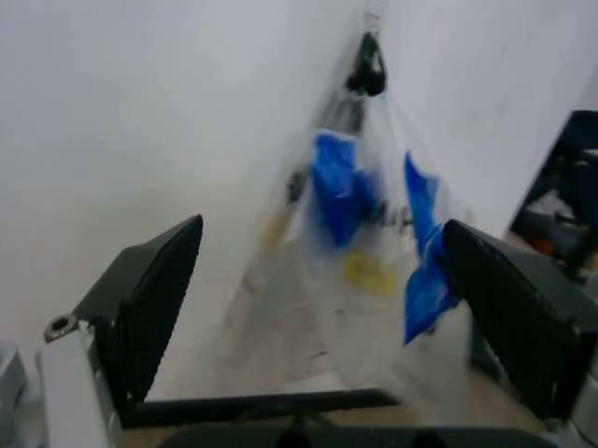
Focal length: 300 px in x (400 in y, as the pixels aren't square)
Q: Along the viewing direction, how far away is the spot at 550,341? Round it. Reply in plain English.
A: About 8 cm from the camera.
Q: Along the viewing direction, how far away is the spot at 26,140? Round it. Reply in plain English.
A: About 35 cm from the camera.
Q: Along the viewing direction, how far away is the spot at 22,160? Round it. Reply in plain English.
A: About 36 cm from the camera.
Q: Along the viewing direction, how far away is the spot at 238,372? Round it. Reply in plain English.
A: About 63 cm from the camera.
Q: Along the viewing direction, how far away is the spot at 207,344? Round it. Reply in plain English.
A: About 57 cm from the camera.
